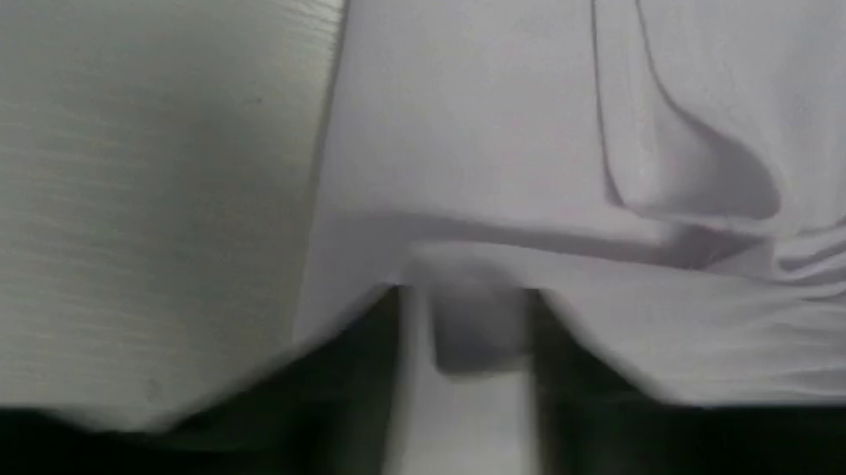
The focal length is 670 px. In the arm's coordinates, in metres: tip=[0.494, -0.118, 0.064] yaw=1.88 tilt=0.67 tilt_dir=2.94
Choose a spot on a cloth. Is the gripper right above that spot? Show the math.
Cloth: pixel (665, 57)
Where the gripper would land: (412, 241)
Offset right in the image ≈ 0.076 m
Offset up in the image ≈ 0.049 m
Image right, in the arm's axes = (cos(yaw), sin(yaw)) = (cos(1.88), sin(1.88)) = (-0.304, 0.953)
Image up, in the arm's axes = (-sin(yaw), cos(yaw)) = (-0.953, -0.304)
Move = offset right × image right + offset up × image up = 0.076 × (-0.304, 0.953) + 0.049 × (-0.953, -0.304) = (-0.070, 0.058) m
Target = tip + move = (0.494, -0.118) + (-0.070, 0.058) = (0.424, -0.060) m
Length of the move = √((-0.070)² + 0.058²) = 0.091 m
Lined up (within 0.02 m)? 0.091 ≥ 0.02, so no
